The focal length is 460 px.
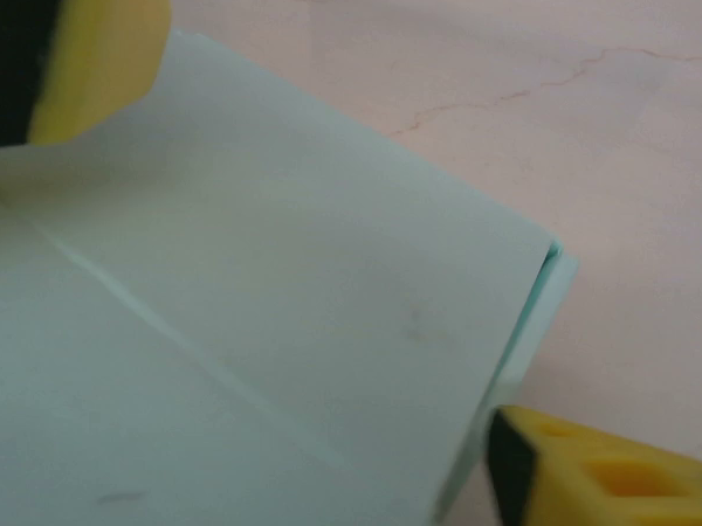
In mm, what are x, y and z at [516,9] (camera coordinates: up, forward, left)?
(151, 272, -99)

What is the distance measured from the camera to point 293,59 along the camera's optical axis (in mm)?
227

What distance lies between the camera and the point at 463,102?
221 mm

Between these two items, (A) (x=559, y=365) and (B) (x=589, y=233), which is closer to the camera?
(A) (x=559, y=365)

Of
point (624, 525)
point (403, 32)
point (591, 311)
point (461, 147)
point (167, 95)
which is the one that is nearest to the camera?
point (624, 525)

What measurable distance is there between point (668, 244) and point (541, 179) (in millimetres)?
57

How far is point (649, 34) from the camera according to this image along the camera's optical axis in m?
0.272

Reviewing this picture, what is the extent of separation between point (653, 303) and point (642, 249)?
2.5cm

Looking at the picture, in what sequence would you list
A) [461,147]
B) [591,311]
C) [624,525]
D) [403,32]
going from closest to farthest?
1. [624,525]
2. [591,311]
3. [461,147]
4. [403,32]

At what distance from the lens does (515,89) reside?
9.07 inches

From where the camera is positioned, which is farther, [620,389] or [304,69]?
[304,69]

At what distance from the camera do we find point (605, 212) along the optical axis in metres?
0.192

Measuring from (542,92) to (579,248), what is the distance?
9.6cm

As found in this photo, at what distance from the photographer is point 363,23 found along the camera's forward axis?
24.9 centimetres

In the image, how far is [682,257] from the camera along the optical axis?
0.182 metres

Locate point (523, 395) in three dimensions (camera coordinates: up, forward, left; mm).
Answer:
(-42, 146, -55)

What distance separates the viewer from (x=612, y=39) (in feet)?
0.868

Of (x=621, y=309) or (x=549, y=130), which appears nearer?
(x=621, y=309)

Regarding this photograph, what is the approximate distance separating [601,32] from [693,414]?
0.732ft

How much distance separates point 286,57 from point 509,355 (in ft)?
0.603

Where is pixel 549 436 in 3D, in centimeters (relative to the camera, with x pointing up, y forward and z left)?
(-2.9, 7.6, -3.3)

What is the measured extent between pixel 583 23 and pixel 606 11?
26 millimetres

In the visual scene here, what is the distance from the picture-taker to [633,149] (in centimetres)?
21.5
